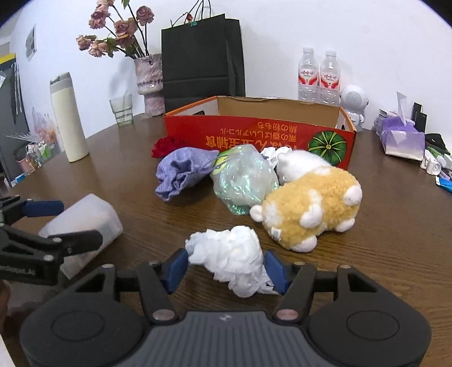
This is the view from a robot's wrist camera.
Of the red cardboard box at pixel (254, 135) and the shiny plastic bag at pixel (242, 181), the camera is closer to the shiny plastic bag.
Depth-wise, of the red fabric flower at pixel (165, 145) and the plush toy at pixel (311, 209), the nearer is the plush toy.
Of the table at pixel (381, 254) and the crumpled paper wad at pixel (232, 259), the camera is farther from the table.
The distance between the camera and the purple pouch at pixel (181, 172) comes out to 218mm.
